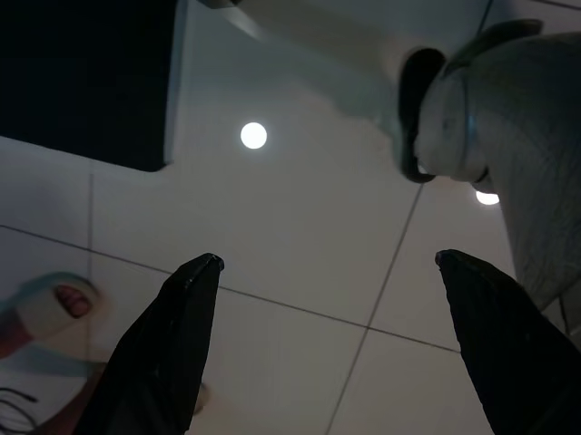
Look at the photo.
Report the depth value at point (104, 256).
~705 millimetres.
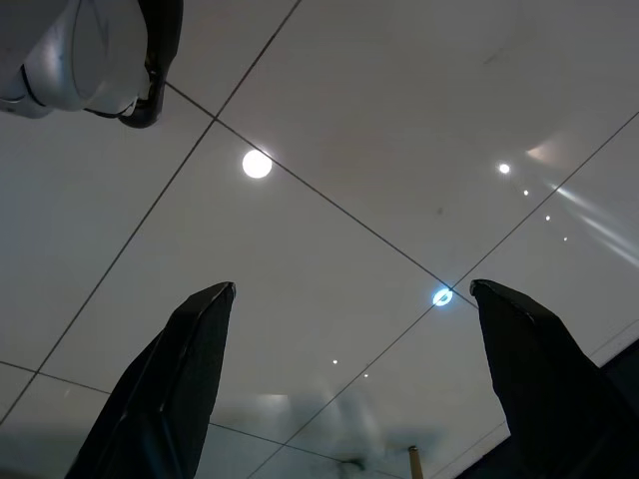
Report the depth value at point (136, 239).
~618 millimetres.
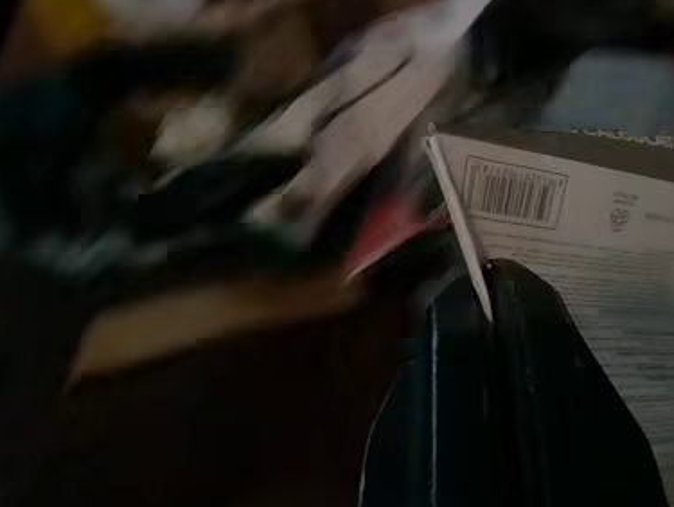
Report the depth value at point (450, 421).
~75 millimetres.
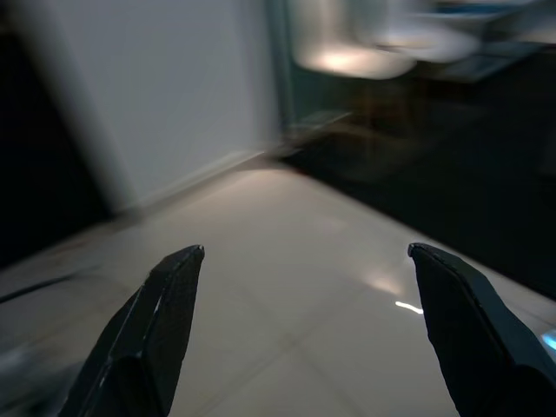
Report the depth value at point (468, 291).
~79 millimetres.
